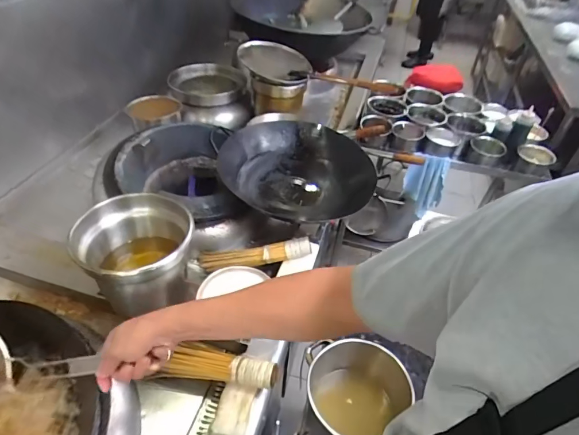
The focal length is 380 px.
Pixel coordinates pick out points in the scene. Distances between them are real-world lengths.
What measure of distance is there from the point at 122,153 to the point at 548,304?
1.097 meters

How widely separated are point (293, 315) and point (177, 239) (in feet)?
1.671

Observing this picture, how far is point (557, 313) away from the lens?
21.8cm

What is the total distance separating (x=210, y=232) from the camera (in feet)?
3.341

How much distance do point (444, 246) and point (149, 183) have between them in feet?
3.570

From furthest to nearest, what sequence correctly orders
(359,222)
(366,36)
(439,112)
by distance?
(366,36)
(359,222)
(439,112)

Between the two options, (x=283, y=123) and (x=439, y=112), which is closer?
(x=283, y=123)

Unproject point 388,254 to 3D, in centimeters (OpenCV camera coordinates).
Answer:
(10.7, 3.9, 40.9)

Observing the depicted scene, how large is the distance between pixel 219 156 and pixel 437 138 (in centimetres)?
76.2

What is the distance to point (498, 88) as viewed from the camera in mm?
2493

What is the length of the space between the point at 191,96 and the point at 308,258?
0.821 metres

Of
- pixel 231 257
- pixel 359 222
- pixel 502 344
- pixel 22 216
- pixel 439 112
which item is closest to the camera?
pixel 502 344

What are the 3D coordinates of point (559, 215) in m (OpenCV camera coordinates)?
(0.177, -0.001, 0.248)

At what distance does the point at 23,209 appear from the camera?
1097 mm

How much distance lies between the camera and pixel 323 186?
1018 millimetres

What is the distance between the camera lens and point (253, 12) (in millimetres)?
1901

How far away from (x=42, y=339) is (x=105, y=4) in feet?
3.721

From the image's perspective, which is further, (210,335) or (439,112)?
(439,112)

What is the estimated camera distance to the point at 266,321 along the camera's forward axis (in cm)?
50.6

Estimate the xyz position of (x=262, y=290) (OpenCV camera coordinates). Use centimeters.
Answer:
(-3.7, 9.9, 51.4)

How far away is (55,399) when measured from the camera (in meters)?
0.601

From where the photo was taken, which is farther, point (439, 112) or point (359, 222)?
point (359, 222)

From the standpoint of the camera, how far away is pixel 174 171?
1.276 metres
